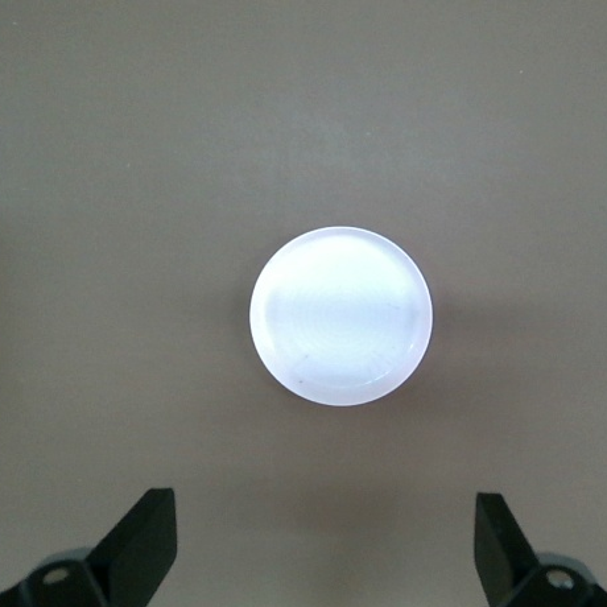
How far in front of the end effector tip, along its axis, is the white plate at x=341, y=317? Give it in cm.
37.6 cm

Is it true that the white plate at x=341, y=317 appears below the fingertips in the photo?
no

